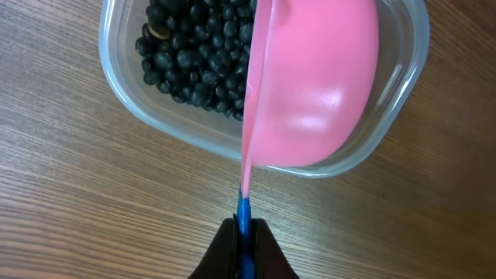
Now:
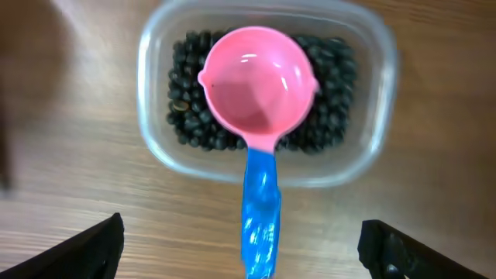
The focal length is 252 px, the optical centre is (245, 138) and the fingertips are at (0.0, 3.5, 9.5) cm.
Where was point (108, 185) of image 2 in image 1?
[26, 109]
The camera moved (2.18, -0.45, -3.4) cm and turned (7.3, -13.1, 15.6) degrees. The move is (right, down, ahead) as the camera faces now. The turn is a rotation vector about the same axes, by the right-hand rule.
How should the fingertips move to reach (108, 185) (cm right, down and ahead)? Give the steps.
Match in image 1: (26, 109)
Lens distortion: small
Without the rotation = (26, 109) rotated by (-7.3, 13.1, -15.6) degrees = (114, 187)
Parallax in x = 114 - 108 = 6 px, too small to triangulate
Estimated depth: about 25.2 cm
Right of the camera = (x - centre x) * depth / focal length = (108 - 245) * 25.2 / 252 = -13.7 cm
Down from the camera = (y - centre y) * depth / focal length = (185 - 138) * 25.2 / 252 = 4.7 cm
Offset = (right, down, depth) - fingertips = (-13.7, 4.7, 25.2) - (0.0, 3.5, 9.5) = (-13.7, 1.2, 15.7) cm
Between the fingers? no
